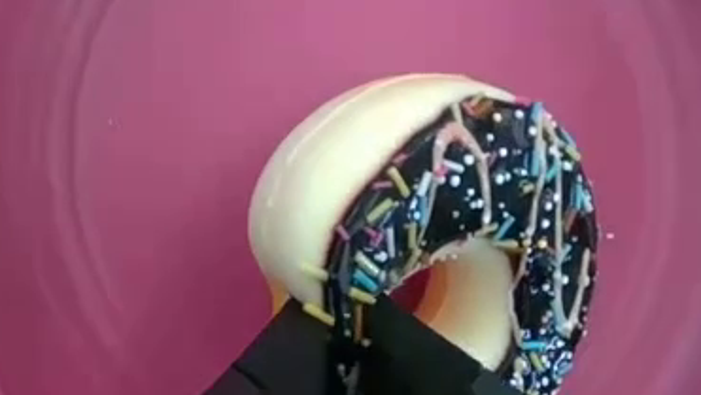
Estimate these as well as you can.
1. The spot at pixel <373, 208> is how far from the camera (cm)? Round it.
around 10 cm
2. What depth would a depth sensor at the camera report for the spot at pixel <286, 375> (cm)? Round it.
around 7 cm
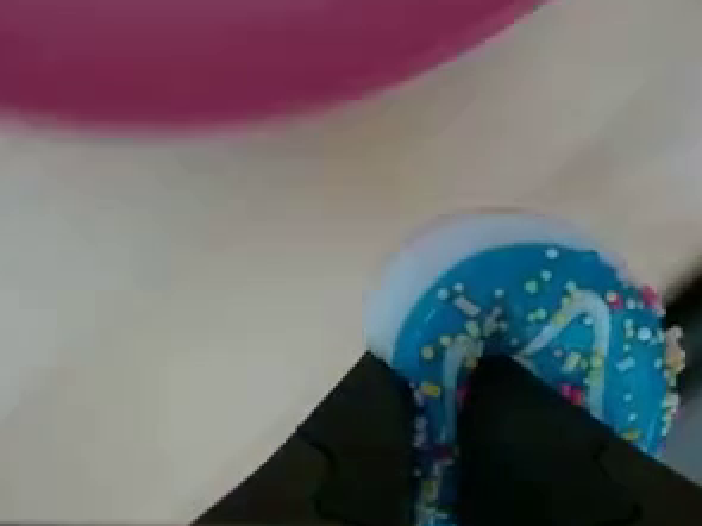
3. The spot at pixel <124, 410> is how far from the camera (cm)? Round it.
around 17 cm
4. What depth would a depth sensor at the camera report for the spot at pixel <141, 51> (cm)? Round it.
around 11 cm
